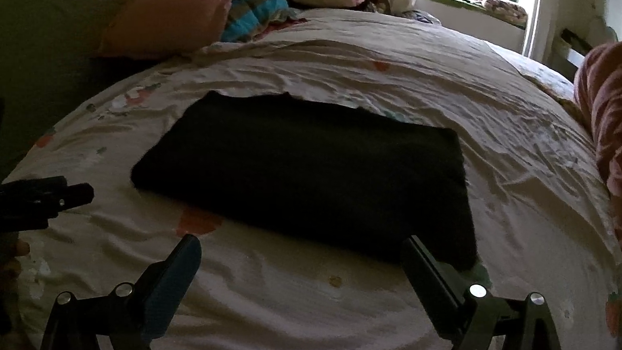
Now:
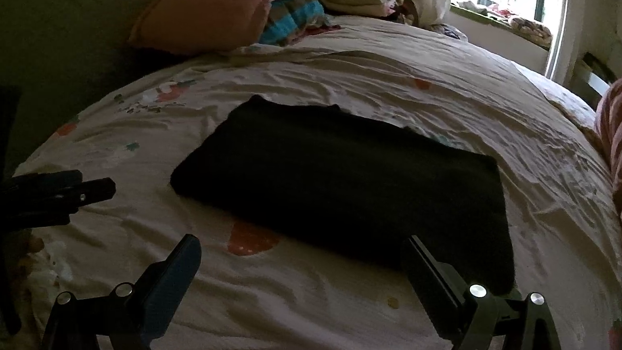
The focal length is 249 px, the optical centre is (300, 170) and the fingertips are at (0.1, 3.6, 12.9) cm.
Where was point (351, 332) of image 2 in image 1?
[294, 312]
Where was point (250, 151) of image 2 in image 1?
[201, 142]
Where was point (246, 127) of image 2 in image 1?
[202, 121]
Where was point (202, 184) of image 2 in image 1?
[157, 176]
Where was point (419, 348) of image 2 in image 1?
[365, 329]
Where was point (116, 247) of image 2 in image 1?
[84, 241]
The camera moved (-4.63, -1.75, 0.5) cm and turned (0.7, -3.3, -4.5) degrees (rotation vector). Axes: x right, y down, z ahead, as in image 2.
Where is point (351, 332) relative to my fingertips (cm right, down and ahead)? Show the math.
Match in image 1: (294, 312)
Lens distortion: too large to triangulate
Depth ≈ 16.1 cm
Right of the camera ≈ 4.0 cm
Down from the camera ≈ 12.7 cm
From the fingertips = (right, down, depth) − fingertips = (4.0, 12.7, 16.1) − (0.1, 3.6, 12.9) = (3.9, 9.1, 3.2) cm
Between the fingers? no
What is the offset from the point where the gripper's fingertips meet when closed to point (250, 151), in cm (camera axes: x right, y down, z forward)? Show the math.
Match in image 1: (201, 142)
Lens distortion: too large to triangulate
Depth ≈ 31.3 cm
Right of the camera = (x − centre x) × depth ÷ focal length = (250 − 300) × 31.3 ÷ 249 = -6.3 cm
Down from the camera = (y − centre y) × depth ÷ focal length = (151 − 170) × 31.3 ÷ 249 = -2.4 cm
From the fingertips = (right, down, depth) − fingertips = (-6.3, -2.4, 31.3) − (0.1, 3.6, 12.9) = (-6.4, -6.0, 18.4) cm
Between the fingers? no
